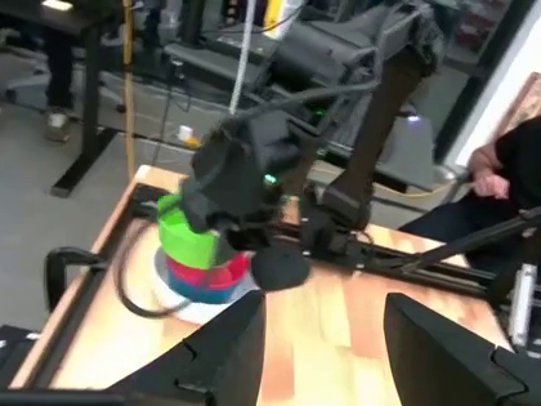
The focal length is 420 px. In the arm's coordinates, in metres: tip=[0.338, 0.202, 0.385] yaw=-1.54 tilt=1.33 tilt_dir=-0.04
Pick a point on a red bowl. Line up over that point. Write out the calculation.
Red bowl: pixel (232, 271)
Spot straight below the gripper: below the image
Offset right in the image ≈ -0.005 m
Offset up in the image ≈ 0.327 m
Image right, in the arm's axes = (cos(yaw), sin(yaw)) = (cos(-1.54), sin(-1.54)) = (0.031, -1.000)
Image up, in the arm's axes = (-sin(yaw), cos(yaw)) = (1.000, 0.031)
Move = offset right * image right + offset up * image up = -0.005 * (0.031, -1.000) + 0.327 * (1.000, 0.031) = (0.327, 0.015) m
New position = tip + move = (0.338, 0.202) + (0.327, 0.015) = (0.665, 0.217) m
Distance to move = sqrt(0.327^2 + 0.015^2) = 0.327 m
Lined up before the move (within 0.02 m)? 0.327 >= 0.02, so no
